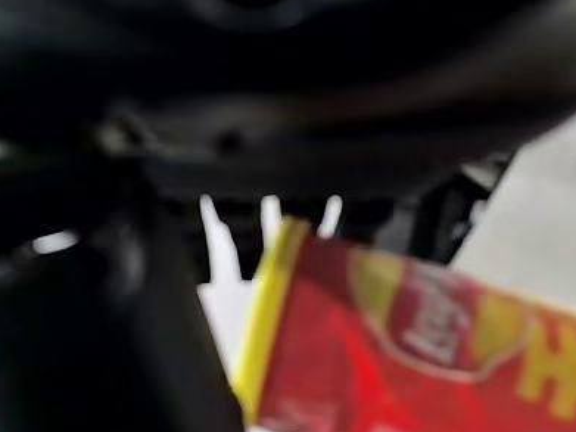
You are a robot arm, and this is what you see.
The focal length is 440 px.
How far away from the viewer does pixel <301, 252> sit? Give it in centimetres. Relative to the camera, pixel <301, 252> sits at a depth of 12.3 centimetres.
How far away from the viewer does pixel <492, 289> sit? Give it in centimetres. Relative to the camera, pixel <492, 289> sits at a depth of 13.0 centimetres.
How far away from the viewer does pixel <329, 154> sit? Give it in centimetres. Relative to the camera, pixel <329, 154> sits at a depth of 6.3 centimetres.
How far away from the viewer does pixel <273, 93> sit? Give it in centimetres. Relative to the camera, pixel <273, 93> sits at a depth of 5.2 centimetres.
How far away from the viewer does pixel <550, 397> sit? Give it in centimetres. Relative to the camera, pixel <550, 397> sits at a depth of 10.8 centimetres.
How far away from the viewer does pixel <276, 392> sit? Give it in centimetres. Relative to the camera, pixel <276, 392> sits at a depth of 11.0 centimetres.
